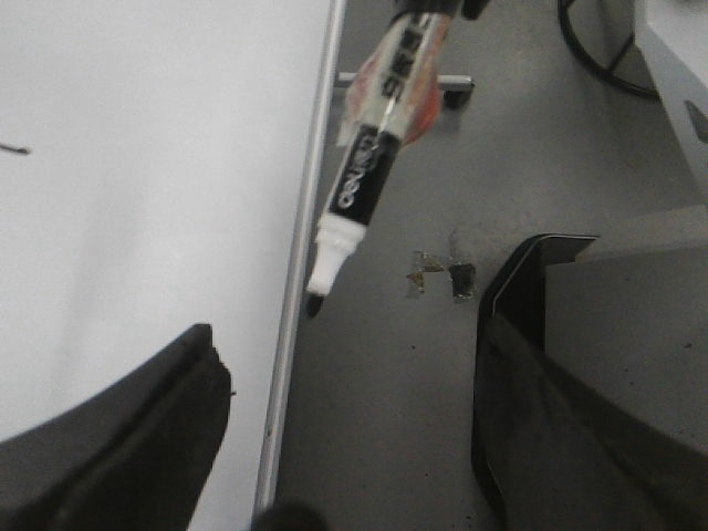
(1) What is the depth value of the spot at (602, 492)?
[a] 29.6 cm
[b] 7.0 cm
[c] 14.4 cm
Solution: [b] 7.0 cm
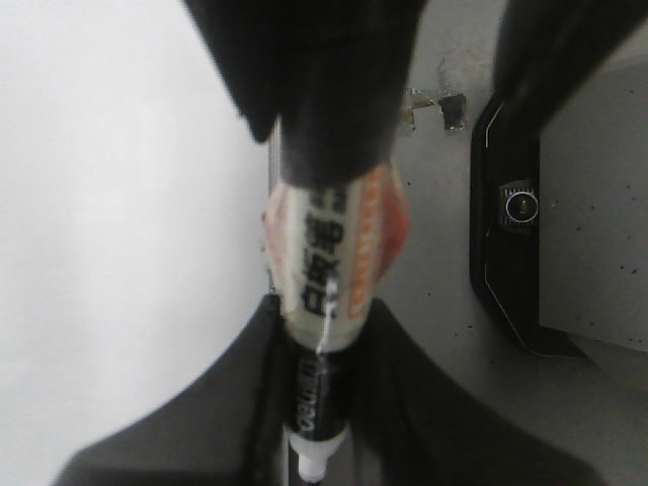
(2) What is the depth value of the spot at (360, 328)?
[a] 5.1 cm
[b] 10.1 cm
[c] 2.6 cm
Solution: [b] 10.1 cm
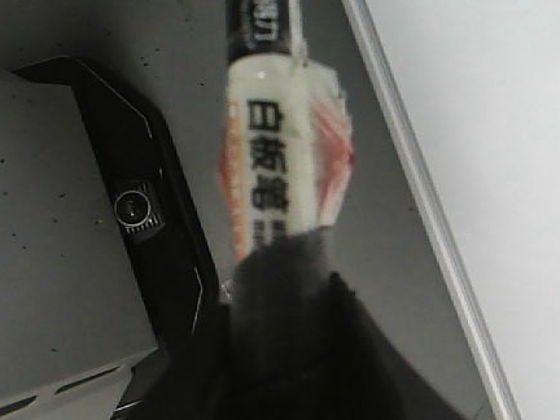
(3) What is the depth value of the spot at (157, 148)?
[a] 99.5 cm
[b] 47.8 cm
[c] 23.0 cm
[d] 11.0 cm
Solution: [a] 99.5 cm
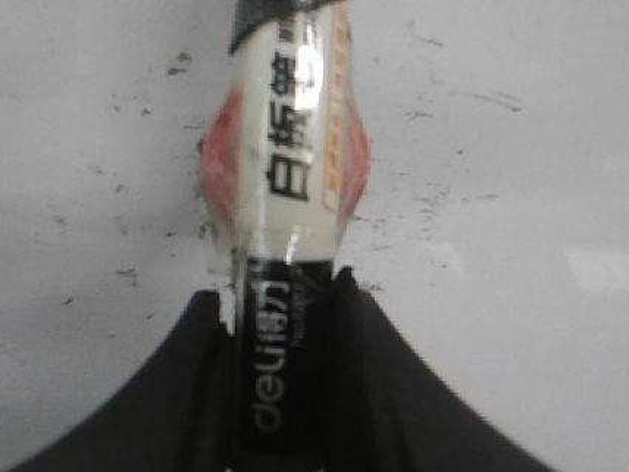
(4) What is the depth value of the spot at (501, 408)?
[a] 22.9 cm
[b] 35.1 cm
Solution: [a] 22.9 cm
